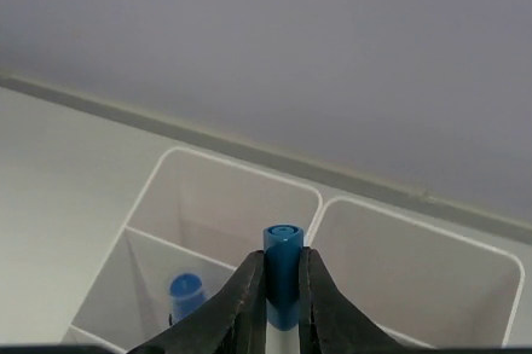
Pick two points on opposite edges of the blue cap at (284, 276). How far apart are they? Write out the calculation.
Physical span ≈ 3.4 cm
Endpoints: (284, 225), (284, 330)
Apparent span = 330 - 225 = 105 px
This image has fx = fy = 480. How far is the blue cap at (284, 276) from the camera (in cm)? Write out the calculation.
Distance = focal length * physical span / apparent span = 480 * 3.4 / 105 = 15.5 cm
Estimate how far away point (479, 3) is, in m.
0.344
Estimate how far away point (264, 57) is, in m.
0.449
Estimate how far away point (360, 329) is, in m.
0.088
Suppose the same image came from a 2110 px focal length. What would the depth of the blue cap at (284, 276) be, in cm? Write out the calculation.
Distance = focal length * physical span / apparent span = 2110 * 3.4 / 105 = 68.3 cm
